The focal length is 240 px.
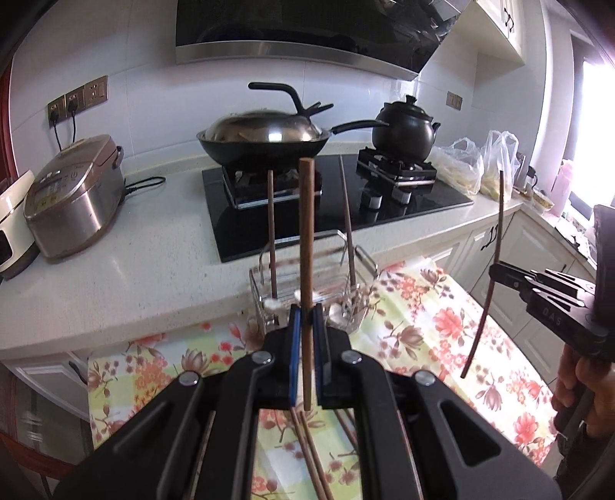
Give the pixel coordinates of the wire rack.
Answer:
(318, 297)

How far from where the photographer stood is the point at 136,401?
0.244 meters

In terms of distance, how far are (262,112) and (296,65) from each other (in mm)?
407

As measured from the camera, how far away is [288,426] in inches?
10.27

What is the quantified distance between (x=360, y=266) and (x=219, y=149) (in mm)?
330

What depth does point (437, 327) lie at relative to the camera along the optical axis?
15.62 inches

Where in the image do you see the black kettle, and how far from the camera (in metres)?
(404,132), 0.599 metres

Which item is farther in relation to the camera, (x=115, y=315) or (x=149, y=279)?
(x=149, y=279)

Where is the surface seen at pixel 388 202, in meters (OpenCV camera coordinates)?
(0.203, -0.126, 0.555)

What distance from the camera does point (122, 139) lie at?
0.523 m

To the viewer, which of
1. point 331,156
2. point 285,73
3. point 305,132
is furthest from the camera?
point 331,156

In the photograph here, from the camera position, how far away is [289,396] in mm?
65

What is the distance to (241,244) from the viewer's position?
396mm

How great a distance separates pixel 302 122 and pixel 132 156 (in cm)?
58.1

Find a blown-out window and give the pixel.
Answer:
(599, 73)

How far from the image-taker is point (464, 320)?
0.407 meters

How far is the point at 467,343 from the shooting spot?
0.363 meters

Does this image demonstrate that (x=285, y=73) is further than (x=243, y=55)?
Yes

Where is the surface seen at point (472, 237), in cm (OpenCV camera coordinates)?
(60.6, -5.7, 70.5)

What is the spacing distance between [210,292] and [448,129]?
151.1cm
